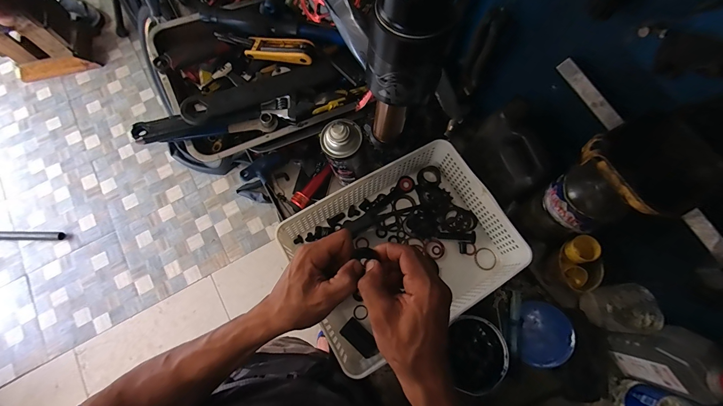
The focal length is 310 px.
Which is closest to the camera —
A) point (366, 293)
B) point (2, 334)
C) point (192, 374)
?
point (366, 293)

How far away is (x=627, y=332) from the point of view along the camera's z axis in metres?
0.476

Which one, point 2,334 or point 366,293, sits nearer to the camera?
point 366,293

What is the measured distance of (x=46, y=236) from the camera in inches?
58.35

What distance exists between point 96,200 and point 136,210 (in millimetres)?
214

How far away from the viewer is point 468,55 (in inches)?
20.78

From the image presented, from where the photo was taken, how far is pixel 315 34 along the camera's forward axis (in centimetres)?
57.9

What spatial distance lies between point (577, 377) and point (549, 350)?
62mm

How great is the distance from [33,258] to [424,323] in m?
1.952

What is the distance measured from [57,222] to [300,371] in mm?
1702

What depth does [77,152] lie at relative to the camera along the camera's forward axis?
1.611 meters

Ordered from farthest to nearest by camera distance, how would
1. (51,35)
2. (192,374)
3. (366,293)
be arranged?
1. (51,35)
2. (192,374)
3. (366,293)

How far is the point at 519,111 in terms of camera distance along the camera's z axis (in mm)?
439

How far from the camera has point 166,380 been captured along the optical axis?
33.2 cm

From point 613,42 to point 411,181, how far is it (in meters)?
0.334

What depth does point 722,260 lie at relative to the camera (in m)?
0.324

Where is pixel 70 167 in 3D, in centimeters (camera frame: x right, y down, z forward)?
(-146.2, -17.8, 158.0)

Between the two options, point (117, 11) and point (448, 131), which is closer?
point (448, 131)

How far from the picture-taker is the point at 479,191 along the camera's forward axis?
1.710ft

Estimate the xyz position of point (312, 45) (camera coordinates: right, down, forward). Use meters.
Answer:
(-0.088, -0.282, 0.563)

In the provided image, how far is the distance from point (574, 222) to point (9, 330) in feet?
6.847

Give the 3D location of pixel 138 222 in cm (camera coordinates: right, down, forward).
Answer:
(-106.6, 9.6, 150.5)

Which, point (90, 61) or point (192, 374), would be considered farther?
point (90, 61)
